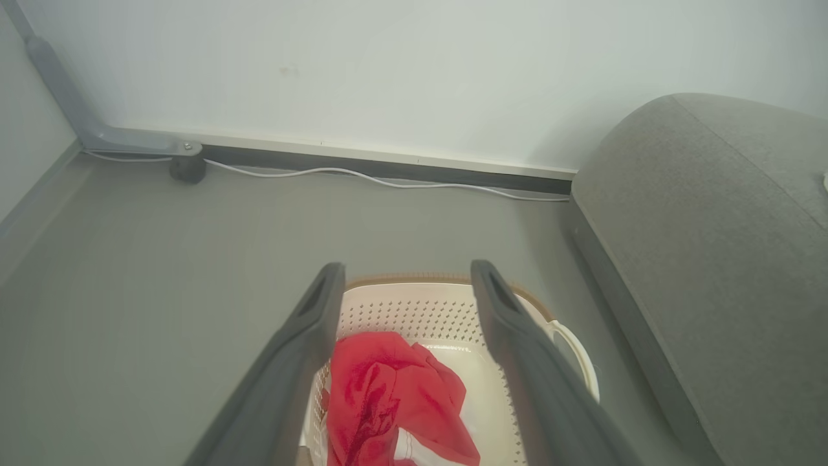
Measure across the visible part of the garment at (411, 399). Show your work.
Actual size ≈ 17.6 cm
Opposite edges: (330, 399), (463, 399)
Size in pixels = 463 - 330 = 133 px
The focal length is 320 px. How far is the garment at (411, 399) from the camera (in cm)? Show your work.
Depth = focal length * actual size / size in pixels = 320 * 17.6 / 133 = 42.3 cm
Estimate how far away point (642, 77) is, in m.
0.620
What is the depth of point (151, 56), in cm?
52.0
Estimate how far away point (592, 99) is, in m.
0.654
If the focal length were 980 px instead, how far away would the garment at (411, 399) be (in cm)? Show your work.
Depth = focal length * actual size / size in pixels = 980 * 17.6 / 133 = 129.7 cm
